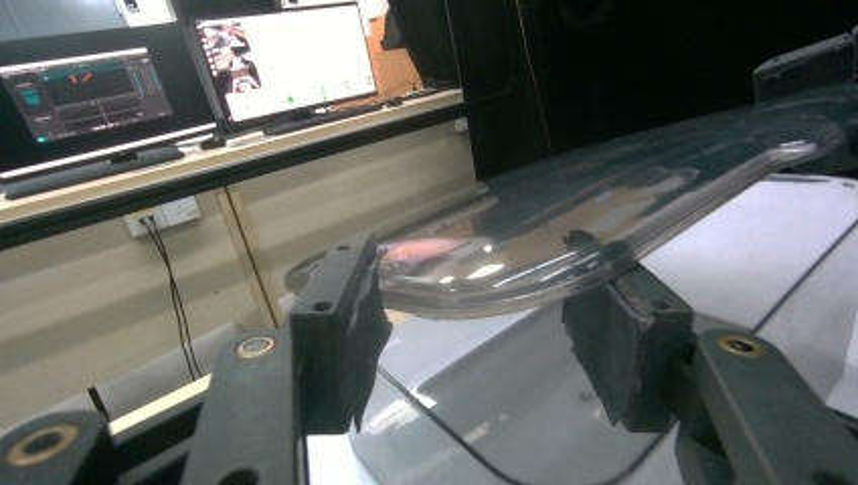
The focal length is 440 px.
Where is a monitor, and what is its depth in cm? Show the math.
Location: (288, 63)
Edge pixels: (209, 76), (365, 41)
Size in the image = sqrt((365 - 209)^2 + (76 - 41)^2) = 160 px
Real size ≈ 58.6 cm
Distance from the camera = focal length * real size / size in the image = 440 * 58.6 / 160 = 161.2 cm
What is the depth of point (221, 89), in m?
1.48
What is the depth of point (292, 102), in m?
1.61
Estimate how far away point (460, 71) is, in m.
1.30
